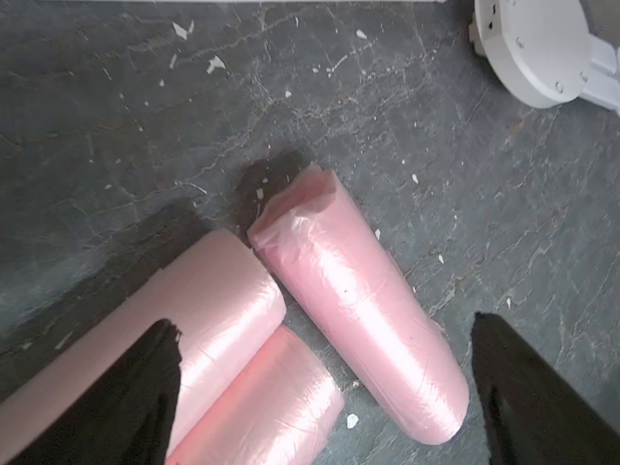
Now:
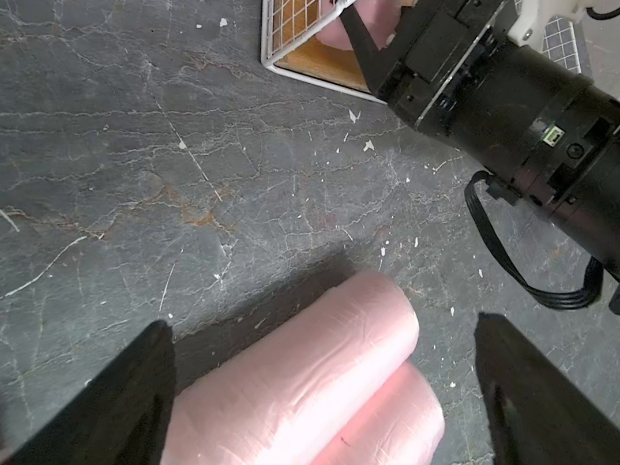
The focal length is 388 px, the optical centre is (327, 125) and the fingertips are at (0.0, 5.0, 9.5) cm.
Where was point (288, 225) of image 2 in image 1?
[90, 202]
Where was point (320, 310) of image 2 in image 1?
[139, 303]
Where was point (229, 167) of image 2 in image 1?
out of view
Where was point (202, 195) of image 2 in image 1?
out of view
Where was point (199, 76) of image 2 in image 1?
out of view
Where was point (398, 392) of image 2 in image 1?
[265, 376]
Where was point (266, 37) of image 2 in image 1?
out of view
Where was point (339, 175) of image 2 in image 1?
[170, 115]
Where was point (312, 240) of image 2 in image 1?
[136, 212]
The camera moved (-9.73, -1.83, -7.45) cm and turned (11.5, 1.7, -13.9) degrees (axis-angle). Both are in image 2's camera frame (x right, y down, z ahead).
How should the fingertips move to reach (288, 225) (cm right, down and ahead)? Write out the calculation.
In image 1: (90, 202)
Lens distortion: small
Corrected for the turn = (90, 202) rotated by (-11.5, -1.7, 13.9) degrees = (40, 222)
Shift in x = 40 - 288 = -248 px
Pixels from centre = 40 - 327 = -287 px
Depth = (focal length × move right - pixels from centre × move ahead) / shift = (388 × (-9.73) - (-287) × (-7.45)) / (-248) = (-3775.24 - 2138.15) / (-248) = -5913.39 / (-248) = 23.8 cm
Right of the camera ≈ -2.4 cm
Down from the camera ≈ 5.7 cm
Offset = (right, down, depth) - fingertips = (-2.4, 5.7, 23.8) - (0.0, 5.0, 9.5) = (-2.4, 0.7, 14.3) cm
Would closing now pinch that exact spot? no
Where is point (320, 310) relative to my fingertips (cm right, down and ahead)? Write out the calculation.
In image 1: (139, 303)
Lens distortion: small
Corrected for the turn = (139, 303) rotated by (-11.5, -1.7, 13.9) degrees = (50, 350)
Shift in x = 50 - 320 = -270 px
Pixels from centre = 50 - 327 = -277 px
Depth = (focal length × move right - pixels from centre × move ahead) / shift = (388 × (-9.73) - (-277) × (-7.45)) / (-270) = (-3775.24 - 2063.65) / (-270) = -5838.89 / (-270) = 21.6 cm
Right of the camera ≈ -0.4 cm
Down from the camera ≈ 9.6 cm
Offset = (right, down, depth) - fingertips = (-0.4, 9.6, 21.6) - (0.0, 5.0, 9.5) = (-0.4, 4.6, 12.1) cm
Would closing now pinch that exact spot? no
